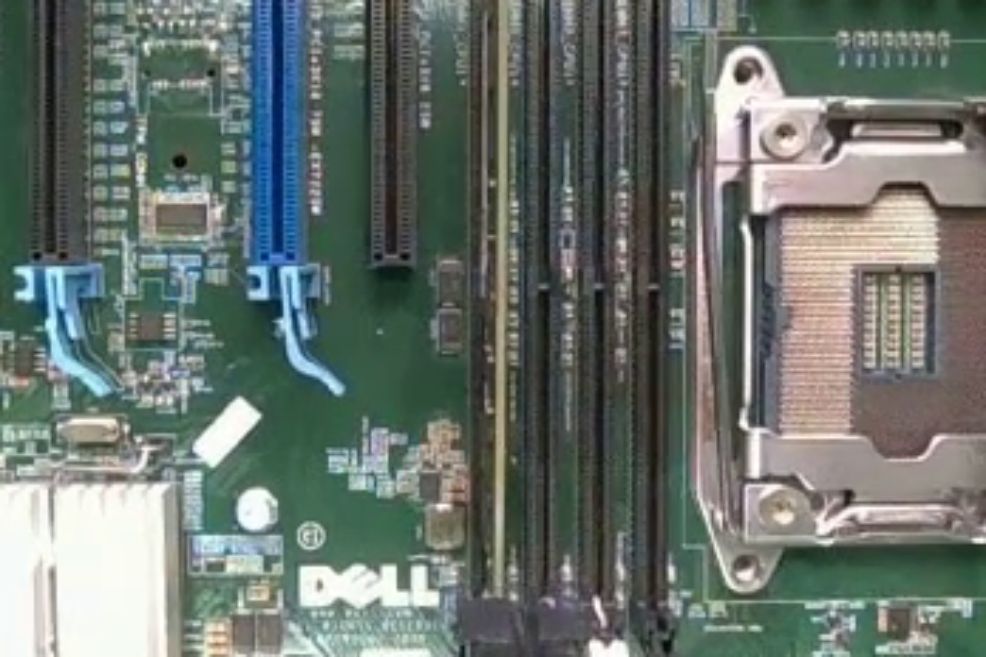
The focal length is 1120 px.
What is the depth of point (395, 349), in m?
0.21
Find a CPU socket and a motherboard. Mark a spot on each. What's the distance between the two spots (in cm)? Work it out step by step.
CPU socket: at (891, 278), depth ~ 20.9 cm
Motherboard: at (494, 46), depth ~ 20.9 cm
Offset in the image plane ~ 8.6 cm
Depth offset = 20.9 - 20.9 = 0.0 cm
Straight-line distance = sqrt(offset in the image plane**2 + depth offset**2) = sqrt(8.6**2 + 0.0**2) = 8.6 cm
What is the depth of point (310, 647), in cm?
21.0
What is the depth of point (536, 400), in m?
0.21
